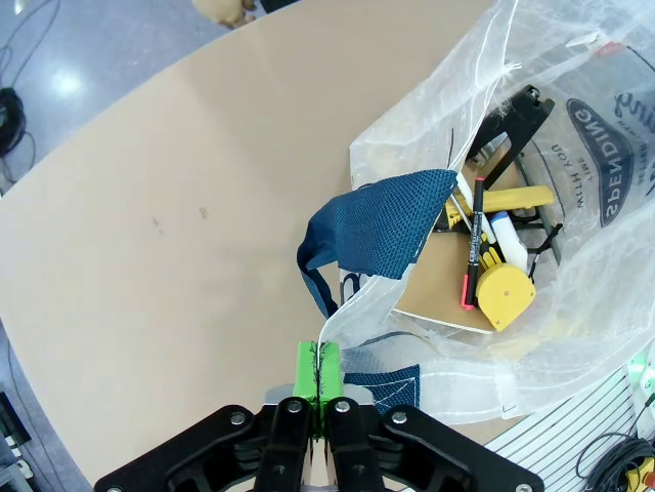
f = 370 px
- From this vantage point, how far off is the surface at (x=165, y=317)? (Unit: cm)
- Around 39.1 cm.
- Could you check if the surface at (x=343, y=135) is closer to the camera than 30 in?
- yes
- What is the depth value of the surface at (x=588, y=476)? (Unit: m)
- Around 0.543 m.
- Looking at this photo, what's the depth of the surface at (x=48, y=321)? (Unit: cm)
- That's 38.9 cm.
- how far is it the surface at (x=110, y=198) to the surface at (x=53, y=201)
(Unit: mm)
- Best guess: 97 mm.
